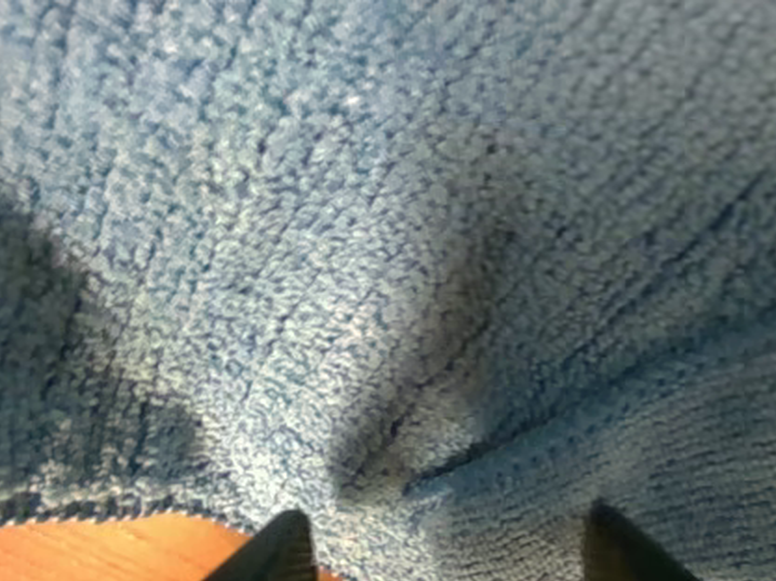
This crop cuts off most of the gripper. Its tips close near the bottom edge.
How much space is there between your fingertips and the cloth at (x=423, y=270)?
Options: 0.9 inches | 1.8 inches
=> 1.8 inches
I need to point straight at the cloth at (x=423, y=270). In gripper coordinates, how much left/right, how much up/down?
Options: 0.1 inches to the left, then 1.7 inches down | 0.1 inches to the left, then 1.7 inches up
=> 0.1 inches to the left, then 1.7 inches up
